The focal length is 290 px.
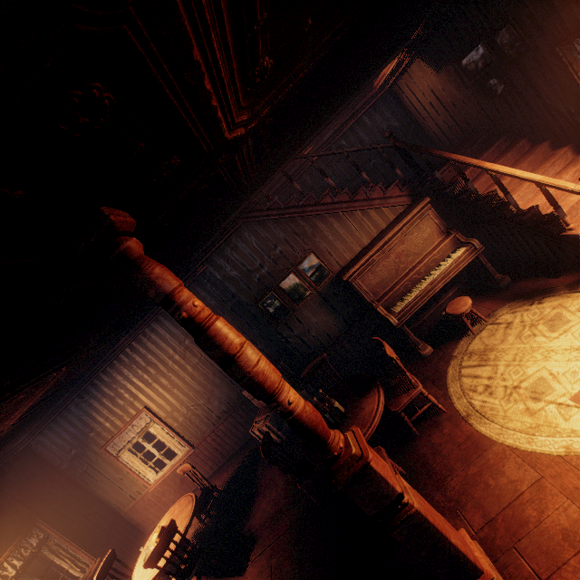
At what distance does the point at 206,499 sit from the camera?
555cm

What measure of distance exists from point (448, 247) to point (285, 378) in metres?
3.95

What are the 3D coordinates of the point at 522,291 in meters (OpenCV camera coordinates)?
(3.52, 0.02, 4.39)

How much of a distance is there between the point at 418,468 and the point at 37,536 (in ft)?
25.3

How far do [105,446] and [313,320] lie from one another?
20.0 ft

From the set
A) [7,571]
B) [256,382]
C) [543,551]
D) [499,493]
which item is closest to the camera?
[256,382]

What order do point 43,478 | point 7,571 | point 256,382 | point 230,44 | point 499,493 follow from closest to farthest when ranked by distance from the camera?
1. point 230,44
2. point 256,382
3. point 499,493
4. point 7,571
5. point 43,478

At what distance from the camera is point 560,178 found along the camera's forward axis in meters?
4.13

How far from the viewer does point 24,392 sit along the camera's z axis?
369cm

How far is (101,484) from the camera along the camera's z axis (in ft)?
24.1

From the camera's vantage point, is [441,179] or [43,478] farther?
[43,478]

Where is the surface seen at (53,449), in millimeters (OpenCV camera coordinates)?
(-5794, 3926, 7117)

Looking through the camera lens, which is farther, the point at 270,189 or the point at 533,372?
the point at 270,189

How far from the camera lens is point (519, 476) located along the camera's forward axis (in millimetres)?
2707

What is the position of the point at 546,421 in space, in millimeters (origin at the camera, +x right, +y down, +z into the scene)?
(2529, 1303, 2865)

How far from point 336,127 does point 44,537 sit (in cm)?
1069

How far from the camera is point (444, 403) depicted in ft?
12.8

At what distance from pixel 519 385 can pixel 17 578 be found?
8924 millimetres

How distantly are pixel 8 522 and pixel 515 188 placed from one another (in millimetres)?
11116

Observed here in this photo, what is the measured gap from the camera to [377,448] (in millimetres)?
3473

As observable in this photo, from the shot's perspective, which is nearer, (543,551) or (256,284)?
(543,551)

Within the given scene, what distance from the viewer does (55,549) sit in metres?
6.01

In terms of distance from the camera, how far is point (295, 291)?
559cm
